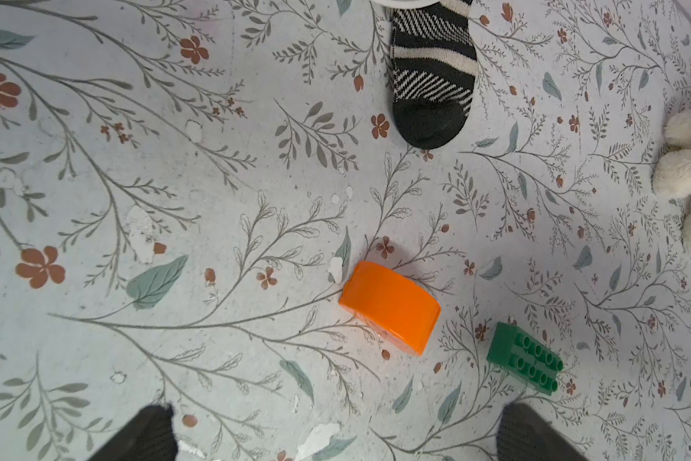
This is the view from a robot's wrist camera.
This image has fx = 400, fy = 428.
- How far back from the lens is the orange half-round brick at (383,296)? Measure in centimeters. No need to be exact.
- Approx. 24cm
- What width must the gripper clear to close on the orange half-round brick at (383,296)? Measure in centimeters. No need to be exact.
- Approx. 3cm
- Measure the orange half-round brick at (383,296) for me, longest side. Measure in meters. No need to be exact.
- Approx. 0.06m
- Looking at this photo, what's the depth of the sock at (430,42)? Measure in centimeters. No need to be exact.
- Approx. 29cm
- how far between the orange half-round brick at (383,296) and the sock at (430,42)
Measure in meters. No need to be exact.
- Approx. 0.18m
